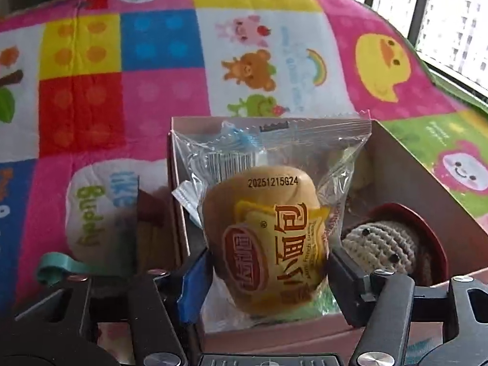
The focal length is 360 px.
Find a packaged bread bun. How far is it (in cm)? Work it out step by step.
Pixel: (262, 219)
Opposite edges: (213, 256), (324, 222)
Apparent span = √((324 − 213)² + (256 − 222)²) = 116 px
Physical span ≈ 3.9 cm
Distance from the camera = focal length × physical span ÷ apparent span = 360 × 3.9 ÷ 116 = 12.1 cm
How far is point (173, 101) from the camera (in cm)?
38.9
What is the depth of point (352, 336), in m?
0.156
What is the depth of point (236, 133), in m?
0.282
